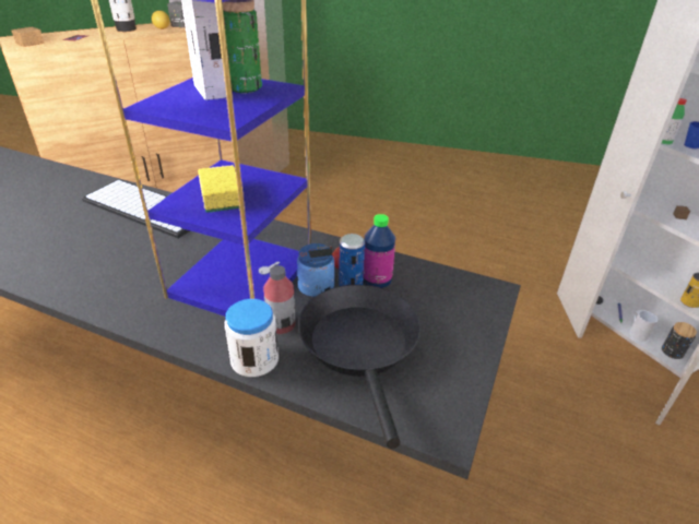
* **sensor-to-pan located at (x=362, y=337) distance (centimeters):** 103.4
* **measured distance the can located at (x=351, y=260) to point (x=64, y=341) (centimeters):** 155.0
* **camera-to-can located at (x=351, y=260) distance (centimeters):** 108.3
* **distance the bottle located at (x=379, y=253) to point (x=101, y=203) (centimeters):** 81.5
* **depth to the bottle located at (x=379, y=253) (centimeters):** 111.0
